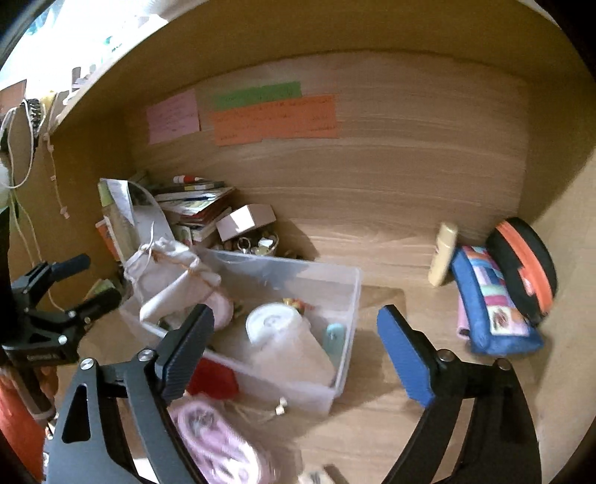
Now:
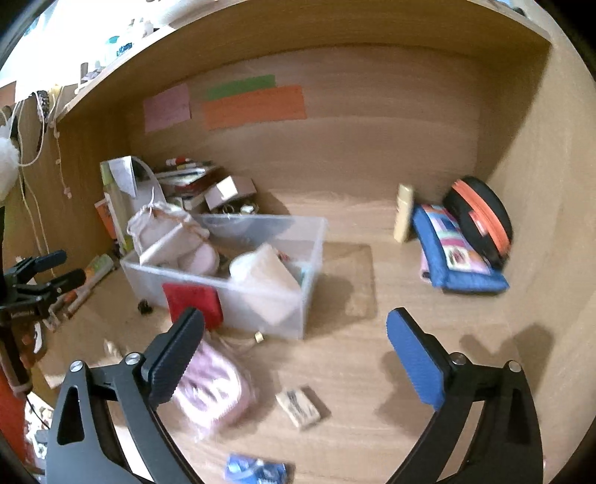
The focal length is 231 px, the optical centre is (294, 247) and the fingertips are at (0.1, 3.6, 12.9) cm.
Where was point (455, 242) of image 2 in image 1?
[499, 299]
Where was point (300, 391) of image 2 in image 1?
[324, 473]
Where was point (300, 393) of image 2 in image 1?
[324, 475]
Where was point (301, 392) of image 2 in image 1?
[325, 473]
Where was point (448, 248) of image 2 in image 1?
[492, 308]
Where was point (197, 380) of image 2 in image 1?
[213, 457]
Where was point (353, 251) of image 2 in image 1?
[385, 298]
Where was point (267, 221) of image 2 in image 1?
[288, 264]
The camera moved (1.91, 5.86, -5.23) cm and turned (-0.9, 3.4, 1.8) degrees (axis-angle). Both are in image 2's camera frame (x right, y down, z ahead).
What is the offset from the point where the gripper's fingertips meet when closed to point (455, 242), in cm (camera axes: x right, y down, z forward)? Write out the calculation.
In image 1: (499, 299)
Lens distortion: too large to triangulate
Depth: about 25.3 cm
Right of the camera: about 21.5 cm
Down from the camera: about -0.7 cm
Offset = (right, down, depth) - fingertips = (21.5, -0.7, 25.3) - (0.1, 3.6, 12.9) = (21.4, -4.3, 12.4) cm
Between the fingers? no
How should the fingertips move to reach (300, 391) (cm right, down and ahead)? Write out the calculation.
In image 1: (324, 473)
Lens distortion: too large to triangulate
Depth: about 17.8 cm
Right of the camera: about 0.5 cm
Down from the camera: about 13.0 cm
Offset = (right, down, depth) - fingertips = (0.5, 13.0, 17.8) - (0.1, 3.6, 12.9) = (0.4, 9.4, 4.9) cm
Between the fingers? no
